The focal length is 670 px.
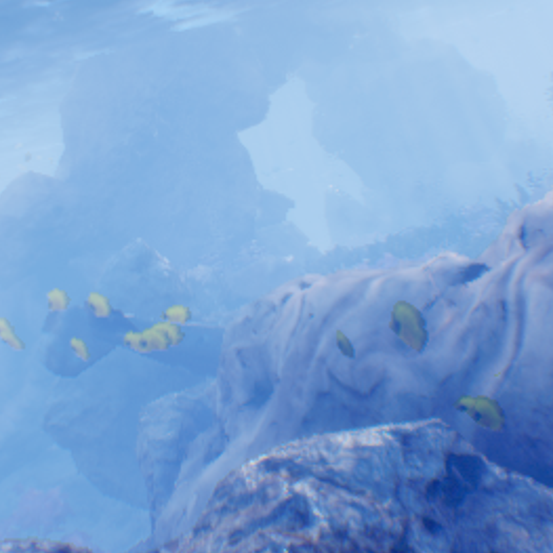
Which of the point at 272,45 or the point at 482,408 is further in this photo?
the point at 272,45

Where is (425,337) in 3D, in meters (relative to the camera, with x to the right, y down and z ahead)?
(1.89, 0.71, 9.57)

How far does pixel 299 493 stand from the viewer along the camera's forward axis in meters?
6.50

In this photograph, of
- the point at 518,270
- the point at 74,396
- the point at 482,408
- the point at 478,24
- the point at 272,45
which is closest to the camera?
the point at 482,408

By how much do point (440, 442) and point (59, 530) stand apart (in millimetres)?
15408

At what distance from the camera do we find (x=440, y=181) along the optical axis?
3953 cm

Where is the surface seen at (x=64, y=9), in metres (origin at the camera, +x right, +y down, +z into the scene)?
(-6.55, -8.26, 19.07)

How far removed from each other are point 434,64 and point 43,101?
22011 millimetres

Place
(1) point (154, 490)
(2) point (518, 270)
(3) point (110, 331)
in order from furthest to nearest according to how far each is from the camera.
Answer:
(3) point (110, 331) > (1) point (154, 490) > (2) point (518, 270)

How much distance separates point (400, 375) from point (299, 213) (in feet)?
170

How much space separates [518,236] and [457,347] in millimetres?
1650

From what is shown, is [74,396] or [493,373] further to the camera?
[74,396]

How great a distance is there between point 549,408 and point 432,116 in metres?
33.8

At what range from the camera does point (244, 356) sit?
1277 cm

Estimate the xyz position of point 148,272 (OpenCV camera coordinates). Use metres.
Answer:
(-4.17, -0.23, 21.43)

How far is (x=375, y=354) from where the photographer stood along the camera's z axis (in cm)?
980

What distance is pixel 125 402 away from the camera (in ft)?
63.6

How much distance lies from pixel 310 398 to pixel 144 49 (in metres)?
20.9

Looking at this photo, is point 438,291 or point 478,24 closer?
point 438,291

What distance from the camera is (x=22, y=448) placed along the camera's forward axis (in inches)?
888

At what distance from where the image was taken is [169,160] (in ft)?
92.4

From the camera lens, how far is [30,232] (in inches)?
952

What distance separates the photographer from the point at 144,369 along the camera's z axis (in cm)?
1970
